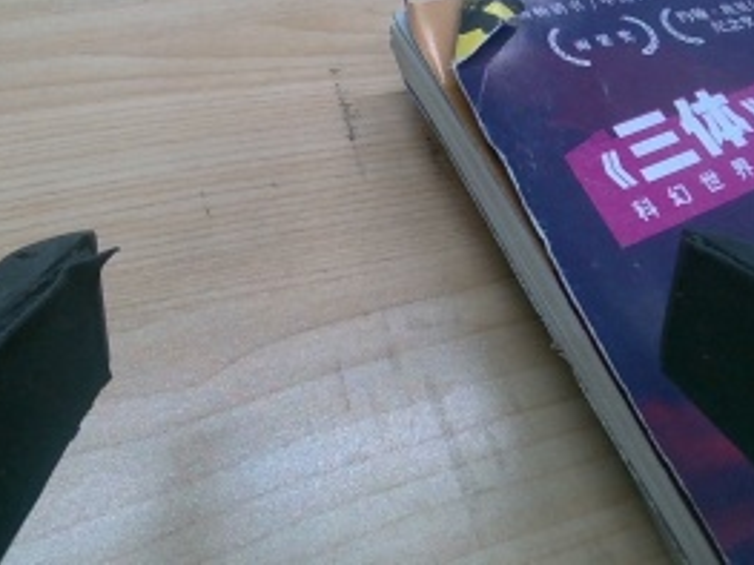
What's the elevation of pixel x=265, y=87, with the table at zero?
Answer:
It's 0.0 centimeters up.
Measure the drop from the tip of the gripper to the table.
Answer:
I'd estimate 3.4 centimeters.
